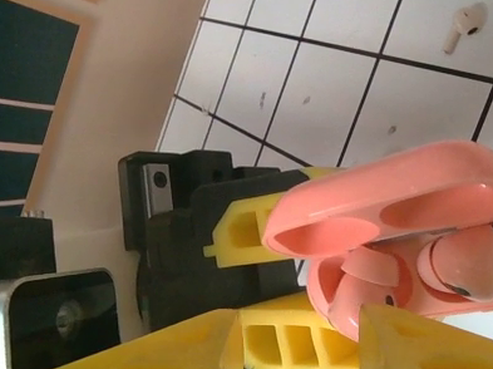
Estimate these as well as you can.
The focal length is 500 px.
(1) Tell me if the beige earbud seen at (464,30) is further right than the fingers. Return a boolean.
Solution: True
